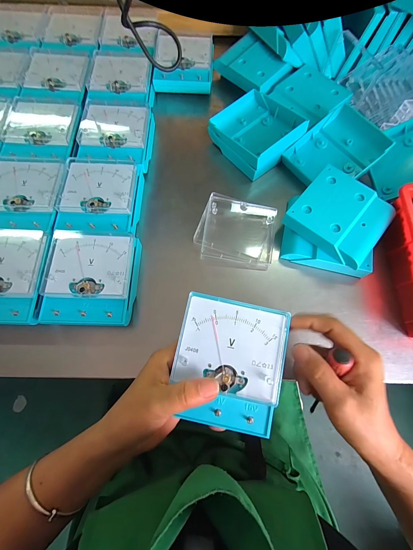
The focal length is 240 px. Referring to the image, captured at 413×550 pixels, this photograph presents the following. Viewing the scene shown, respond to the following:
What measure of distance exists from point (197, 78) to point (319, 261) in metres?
0.368

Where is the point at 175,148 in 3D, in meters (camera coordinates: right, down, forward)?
(-0.052, -0.211, 0.408)

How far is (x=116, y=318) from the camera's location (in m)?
0.285

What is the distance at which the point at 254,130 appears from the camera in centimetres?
39.0

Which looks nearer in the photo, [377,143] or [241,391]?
[241,391]

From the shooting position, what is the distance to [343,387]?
20.3cm

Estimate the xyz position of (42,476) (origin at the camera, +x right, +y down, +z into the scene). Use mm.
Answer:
(-146, 179, 217)

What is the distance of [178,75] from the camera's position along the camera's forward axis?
1.360 feet

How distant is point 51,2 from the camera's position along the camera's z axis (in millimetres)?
448

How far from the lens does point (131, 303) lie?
1.003 ft

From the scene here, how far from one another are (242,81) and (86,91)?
10.16 inches

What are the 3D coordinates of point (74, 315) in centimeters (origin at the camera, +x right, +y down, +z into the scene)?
(-15.4, 4.8, 28.5)

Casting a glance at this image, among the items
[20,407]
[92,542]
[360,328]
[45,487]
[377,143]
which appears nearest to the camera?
[92,542]

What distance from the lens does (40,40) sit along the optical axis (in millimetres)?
426

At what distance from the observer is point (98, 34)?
434mm

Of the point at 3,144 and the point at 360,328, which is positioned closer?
the point at 360,328

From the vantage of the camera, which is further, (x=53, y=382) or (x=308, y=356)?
(x=53, y=382)

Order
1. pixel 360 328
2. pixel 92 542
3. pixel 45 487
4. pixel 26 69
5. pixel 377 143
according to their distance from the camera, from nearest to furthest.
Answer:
pixel 92 542
pixel 45 487
pixel 360 328
pixel 377 143
pixel 26 69

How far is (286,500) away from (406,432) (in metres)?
1.095

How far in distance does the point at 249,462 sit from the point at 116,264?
1.036 ft

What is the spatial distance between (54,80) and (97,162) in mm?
184

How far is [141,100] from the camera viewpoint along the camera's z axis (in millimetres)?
392

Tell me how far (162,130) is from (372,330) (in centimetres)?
43.8
